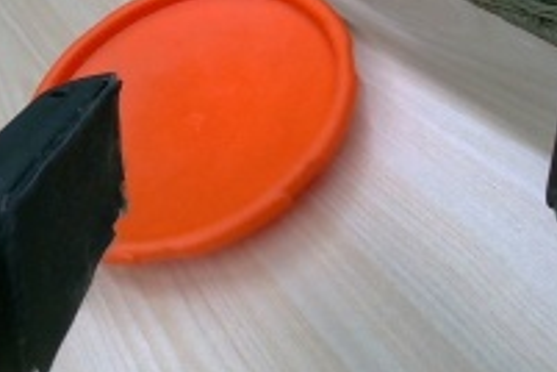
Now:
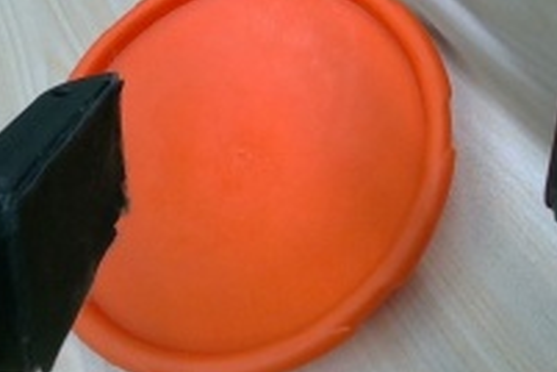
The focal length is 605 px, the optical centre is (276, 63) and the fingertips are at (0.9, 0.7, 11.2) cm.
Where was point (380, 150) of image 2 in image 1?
[301, 90]
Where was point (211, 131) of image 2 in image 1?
[168, 105]
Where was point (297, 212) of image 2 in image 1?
[240, 145]
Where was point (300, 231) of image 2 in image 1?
[243, 157]
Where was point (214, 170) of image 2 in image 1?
[173, 130]
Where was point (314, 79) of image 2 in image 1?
[251, 58]
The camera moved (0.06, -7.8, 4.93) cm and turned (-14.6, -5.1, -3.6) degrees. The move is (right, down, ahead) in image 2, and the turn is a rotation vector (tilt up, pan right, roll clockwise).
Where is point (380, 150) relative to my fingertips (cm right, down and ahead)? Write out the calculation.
Same point in image 1: (301, 90)
Lens distortion: small
Corrected for the turn = (301, 90) rotated by (14.6, 5.1, 3.6) degrees = (360, -63)
Shift in y = -63 - 150 = -213 px
Pixels from centre = -63 - 63 = -126 px
Depth = (focal length * move down - pixels from centre * move ahead) / shift = (605 * (-7.8) - (-126) * 4.93) / (-213) = (-4719 - (-621.18)) / (-213) = -4097.82 / (-213) = 19.2 cm
Right of the camera = (x - centre x) * depth / focal length = (380 - 276) * 19.2 / 605 = 3.3 cm
Down from the camera = (y - centre y) * depth / focal length = (150 - 63) * 19.2 / 605 = 2.8 cm
From the fingertips = (right, down, depth) - fingertips = (3.3, 2.8, 19.2) - (0.9, 0.7, 11.2) = (2.4, 2.1, 8.0) cm
Between the fingers? no
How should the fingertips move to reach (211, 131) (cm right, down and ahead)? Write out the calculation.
Same point in image 1: (168, 105)
Lens distortion: small
Corrected for the turn = (168, 105) rotated by (14.6, 5.1, 3.6) degrees = (224, -55)
Shift in y = -55 - 131 = -186 px
Pixels from centre = -55 - 63 = -118 px
Depth = (focal length * move down - pixels from centre * move ahead) / shift = (605 * (-7.8) - (-118) * 4.93) / (-186) = (-4719 - (-581.74)) / (-186) = -4137.26 / (-186) = 22.2 cm
Right of the camera = (x - centre x) * depth / focal length = (211 - 276) * 22.2 / 605 = -2.4 cm
Down from the camera = (y - centre y) * depth / focal length = (131 - 63) * 22.2 / 605 = 2.5 cm
From the fingertips = (right, down, depth) - fingertips = (-2.4, 2.5, 22.2) - (0.9, 0.7, 11.2) = (-3.3, 1.8, 11.0) cm
Between the fingers? no
